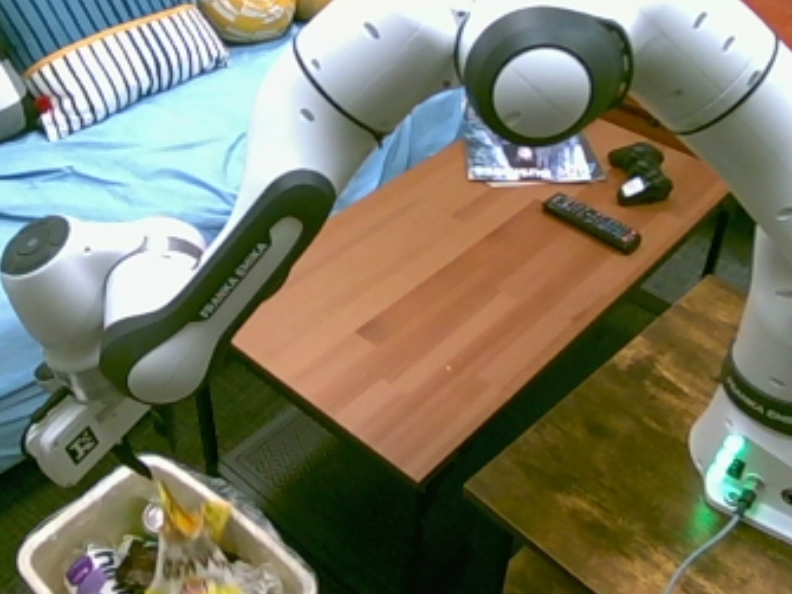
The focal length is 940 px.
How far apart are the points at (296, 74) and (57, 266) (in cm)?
26.5
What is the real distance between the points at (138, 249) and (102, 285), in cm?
4.7
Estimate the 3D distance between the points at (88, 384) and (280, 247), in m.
0.268
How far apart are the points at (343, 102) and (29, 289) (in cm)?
31.7
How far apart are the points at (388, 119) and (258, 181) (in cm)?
11.3
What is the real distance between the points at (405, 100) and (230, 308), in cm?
21.9
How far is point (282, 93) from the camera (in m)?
0.740
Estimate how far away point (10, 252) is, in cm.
81.7
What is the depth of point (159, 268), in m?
0.810
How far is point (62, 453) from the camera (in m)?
0.895
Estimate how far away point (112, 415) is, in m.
0.934
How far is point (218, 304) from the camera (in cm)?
75.3
